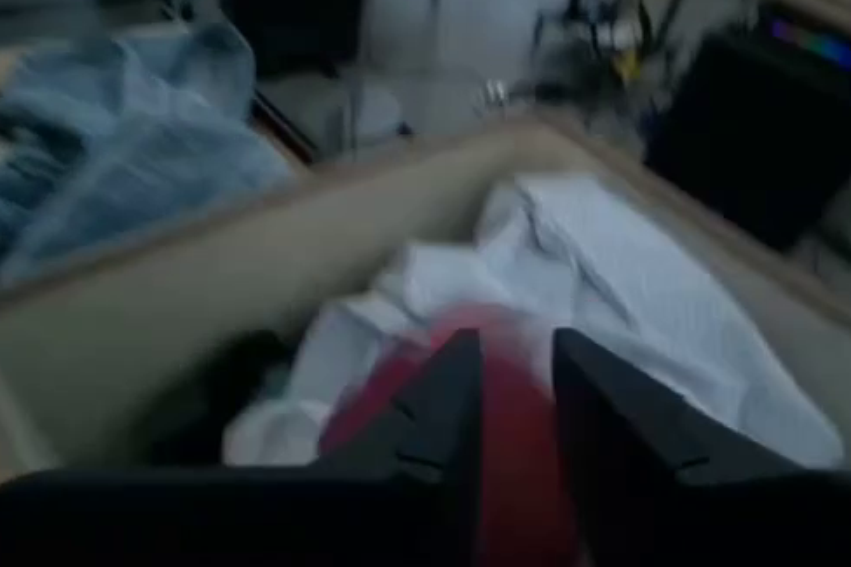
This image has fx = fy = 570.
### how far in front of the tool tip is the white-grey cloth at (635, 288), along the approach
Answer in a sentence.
The approach-axis offset between the TCP and the white-grey cloth at (635, 288) is 14.6 centimeters.

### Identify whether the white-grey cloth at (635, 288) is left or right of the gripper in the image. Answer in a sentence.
To bring the tool in line with the white-grey cloth at (635, 288), nudge it right.

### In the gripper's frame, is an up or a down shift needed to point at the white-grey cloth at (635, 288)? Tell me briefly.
Move the gripper down.

